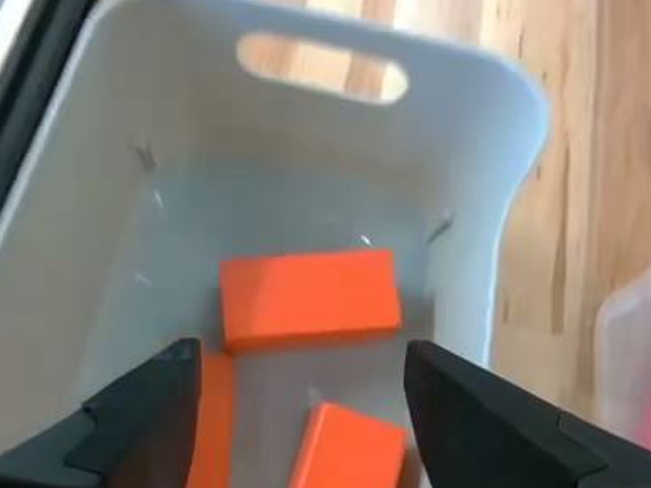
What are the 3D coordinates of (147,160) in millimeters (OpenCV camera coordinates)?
(-74, -35, 221)

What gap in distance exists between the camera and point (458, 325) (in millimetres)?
187

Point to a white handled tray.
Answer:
(460, 150)

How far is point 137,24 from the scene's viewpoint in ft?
0.57

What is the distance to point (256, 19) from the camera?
0.18m

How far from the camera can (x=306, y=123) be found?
0.22m

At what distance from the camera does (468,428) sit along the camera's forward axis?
0.275 ft

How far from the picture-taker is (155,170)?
226 millimetres

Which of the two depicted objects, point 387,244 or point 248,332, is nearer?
point 248,332

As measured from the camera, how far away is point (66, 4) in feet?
0.81

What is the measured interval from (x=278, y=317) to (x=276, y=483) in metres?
0.06

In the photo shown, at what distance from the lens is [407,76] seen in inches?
7.40

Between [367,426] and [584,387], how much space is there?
0.10 metres

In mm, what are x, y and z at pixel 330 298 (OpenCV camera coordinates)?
(1, 19, 189)

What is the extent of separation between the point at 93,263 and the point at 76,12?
5.22 inches

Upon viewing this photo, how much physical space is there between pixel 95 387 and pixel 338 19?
153 mm

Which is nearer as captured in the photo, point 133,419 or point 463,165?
point 133,419

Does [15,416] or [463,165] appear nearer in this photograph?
[15,416]
